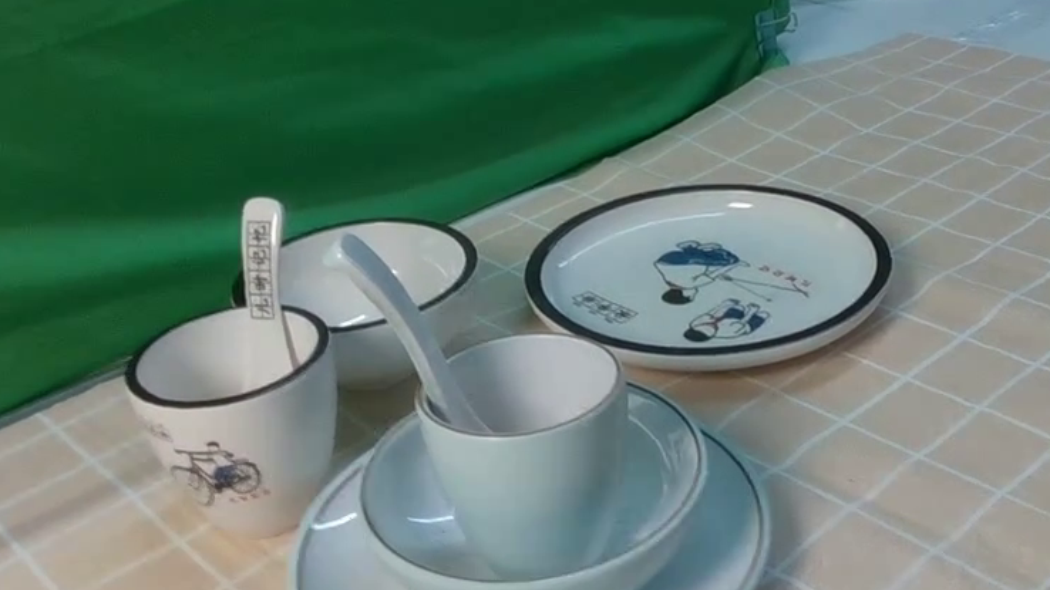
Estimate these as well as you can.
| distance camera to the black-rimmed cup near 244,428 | 47.9 centimetres |
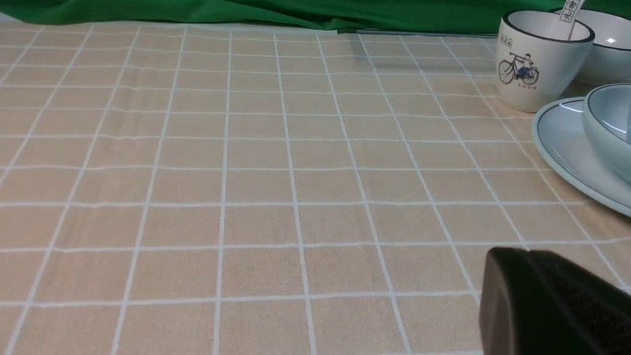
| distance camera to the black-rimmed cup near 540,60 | 45.3 centimetres |
